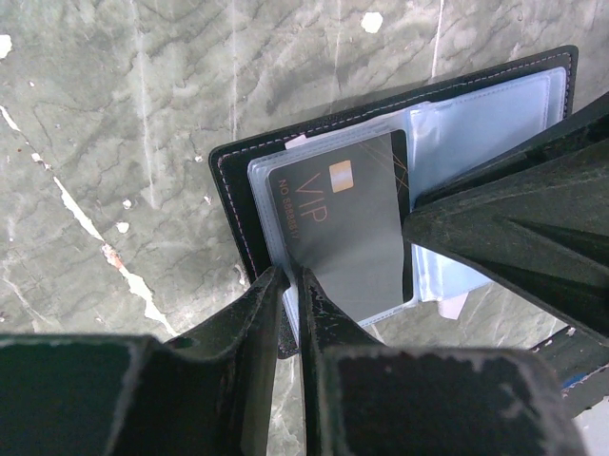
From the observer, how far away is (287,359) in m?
0.18

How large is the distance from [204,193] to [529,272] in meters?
0.12

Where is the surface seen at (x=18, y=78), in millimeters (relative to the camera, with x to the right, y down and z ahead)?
(-80, -43, 103)

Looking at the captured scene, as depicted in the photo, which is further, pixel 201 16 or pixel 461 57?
pixel 461 57

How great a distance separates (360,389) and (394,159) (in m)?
0.12

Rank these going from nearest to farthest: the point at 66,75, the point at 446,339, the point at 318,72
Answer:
the point at 66,75 < the point at 318,72 < the point at 446,339

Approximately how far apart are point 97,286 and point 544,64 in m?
0.20

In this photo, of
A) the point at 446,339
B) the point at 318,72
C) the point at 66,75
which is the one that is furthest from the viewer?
the point at 446,339

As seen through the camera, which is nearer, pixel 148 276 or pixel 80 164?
pixel 80 164

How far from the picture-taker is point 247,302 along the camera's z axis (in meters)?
0.10

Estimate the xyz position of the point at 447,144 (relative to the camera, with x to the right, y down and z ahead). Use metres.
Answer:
(0.057, -0.034, 0.146)

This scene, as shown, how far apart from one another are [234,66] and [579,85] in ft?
0.51

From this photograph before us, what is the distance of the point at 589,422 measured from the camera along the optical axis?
0.32 metres

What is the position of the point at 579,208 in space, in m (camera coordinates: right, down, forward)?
(0.082, -0.006, 0.109)

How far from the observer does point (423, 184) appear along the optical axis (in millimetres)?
150

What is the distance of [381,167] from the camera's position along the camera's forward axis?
0.459 ft

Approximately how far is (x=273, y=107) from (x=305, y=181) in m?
0.03

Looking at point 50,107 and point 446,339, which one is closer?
point 50,107

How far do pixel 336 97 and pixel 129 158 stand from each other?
0.07 meters

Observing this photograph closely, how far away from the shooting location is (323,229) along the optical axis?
144 millimetres

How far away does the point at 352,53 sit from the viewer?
13.0cm

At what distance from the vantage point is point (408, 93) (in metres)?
0.14

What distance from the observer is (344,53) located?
5.07 inches
